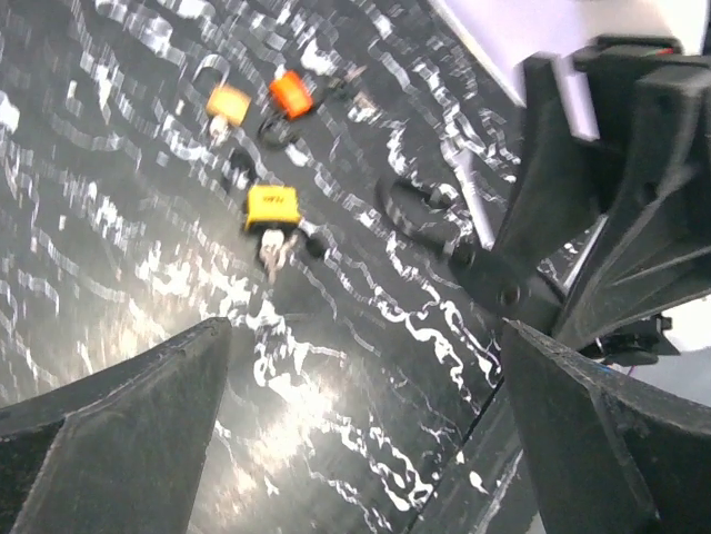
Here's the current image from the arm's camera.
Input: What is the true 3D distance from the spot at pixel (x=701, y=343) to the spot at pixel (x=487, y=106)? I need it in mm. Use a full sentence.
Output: The spot at pixel (x=701, y=343) and the spot at pixel (x=487, y=106) sit about 398 mm from each other.
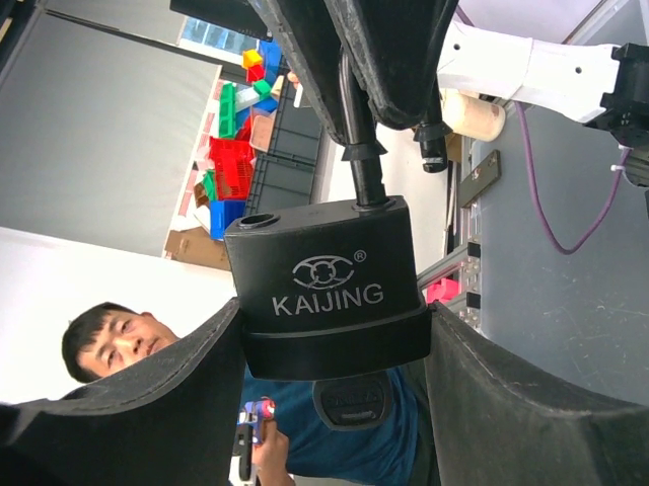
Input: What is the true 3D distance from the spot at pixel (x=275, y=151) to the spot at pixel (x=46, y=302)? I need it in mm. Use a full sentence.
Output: The spot at pixel (x=275, y=151) and the spot at pixel (x=46, y=302) sit about 1398 mm from each other.
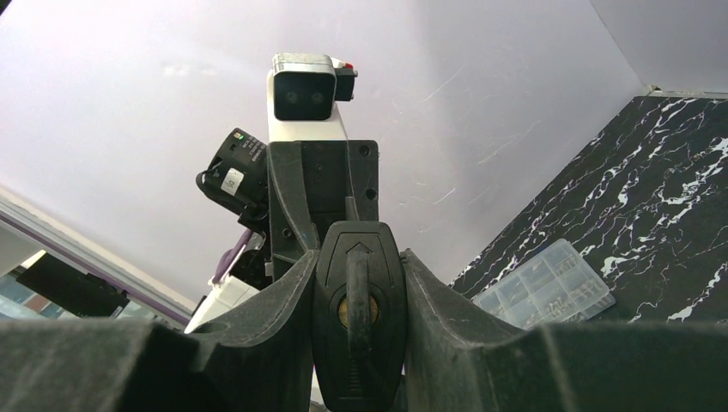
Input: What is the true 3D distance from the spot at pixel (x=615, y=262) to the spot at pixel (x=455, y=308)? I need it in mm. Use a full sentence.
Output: The spot at pixel (x=615, y=262) and the spot at pixel (x=455, y=308) sit about 626 mm from each other.
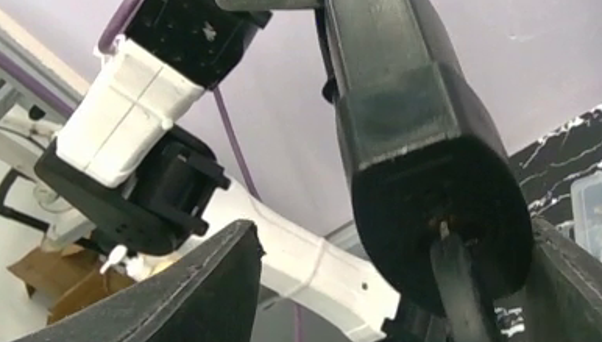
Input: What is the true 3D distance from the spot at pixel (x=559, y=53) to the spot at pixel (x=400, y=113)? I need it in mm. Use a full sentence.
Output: The spot at pixel (x=559, y=53) and the spot at pixel (x=400, y=113) sit about 772 mm from each other.
